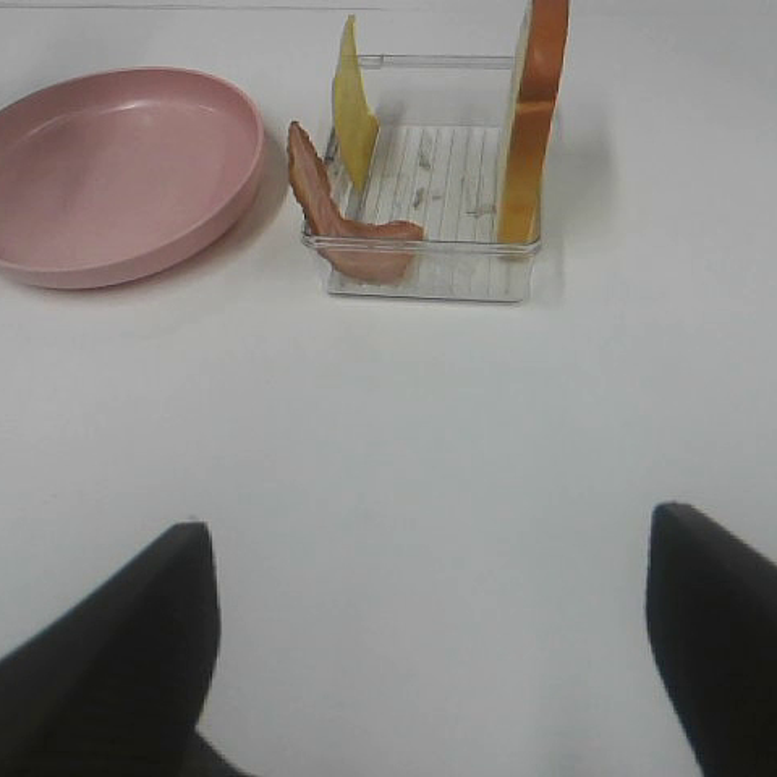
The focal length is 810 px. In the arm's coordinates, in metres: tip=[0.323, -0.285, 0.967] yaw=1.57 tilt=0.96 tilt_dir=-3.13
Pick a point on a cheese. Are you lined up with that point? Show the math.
Cheese: pixel (543, 31)
Spot straight below the gripper: below the picture
Error right in the picture ≈ 0.066 m
Error up in the picture ≈ 0.329 m
Picture right, in the arm's axes = (cos(yaw), sin(yaw)) = (cos(1.57), sin(1.57)) = (0.001, 1.000)
Picture up, in the arm's axes = (-sin(yaw), cos(yaw)) = (-1.000, 0.001)
Move = error right × picture right + error up × picture up = 0.066 × (0.001, 1.000) + 0.329 × (-1.000, 0.001) = (-0.329, 0.066) m
Goal = tip + move = (0.323, -0.285) + (-0.329, 0.066) = (-0.006, -0.219) m
Length of the move = √((-0.329)² + 0.066²) = 0.336 m
Lined up (within 0.02 m)? 0.336 ≥ 0.02, so no
